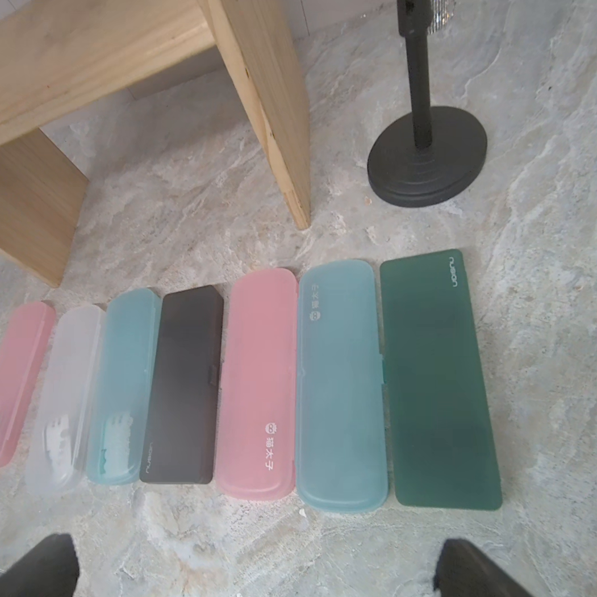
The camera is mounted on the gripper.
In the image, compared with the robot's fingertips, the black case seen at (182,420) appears higher.
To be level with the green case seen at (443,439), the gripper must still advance 16.4 centimetres.
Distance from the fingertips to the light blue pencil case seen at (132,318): 41.2 centimetres.
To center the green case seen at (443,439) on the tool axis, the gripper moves 14.0 centimetres to the right and 10.7 centimetres down.
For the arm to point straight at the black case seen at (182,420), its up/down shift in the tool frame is 15.5 centimetres down.
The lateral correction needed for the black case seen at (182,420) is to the left.
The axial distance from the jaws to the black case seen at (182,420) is 24.5 centimetres.
